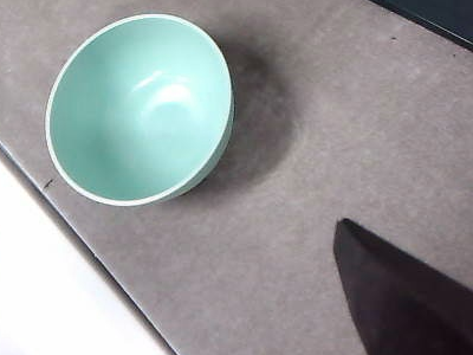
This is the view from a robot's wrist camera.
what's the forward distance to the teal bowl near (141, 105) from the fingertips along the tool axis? Roughly 24.2 centimetres.
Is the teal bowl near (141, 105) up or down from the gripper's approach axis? Down.
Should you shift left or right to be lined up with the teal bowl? Left.
